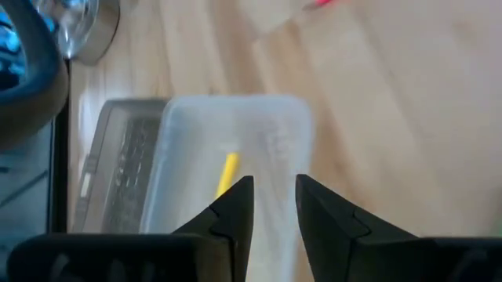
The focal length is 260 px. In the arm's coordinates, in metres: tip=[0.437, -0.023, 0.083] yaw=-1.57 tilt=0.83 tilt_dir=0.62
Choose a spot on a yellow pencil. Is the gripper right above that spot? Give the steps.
Yellow pencil: at (227, 174)
Going straight down, the gripper lands at: (332, 200)
Error right in the image ≈ -0.083 m
Error up in the image ≈ 0.025 m
Image right, in the arm's axes = (cos(yaw), sin(yaw)) = (cos(-1.57), sin(-1.57)) = (0.001, -1.000)
Image up, in the arm's axes = (-sin(yaw), cos(yaw)) = (1.000, 0.001)
Move = error right × image right + error up × image up = -0.083 × (0.001, -1.000) + 0.025 × (1.000, 0.001) = (0.025, 0.083) m
Goal = tip + move = (0.437, -0.023) + (0.025, 0.083) = (0.462, 0.060) m
Distance to move = √(0.025² + 0.083²) = 0.087 m
Lined up (within 0.02 m)? 0.087 ≥ 0.02, so no
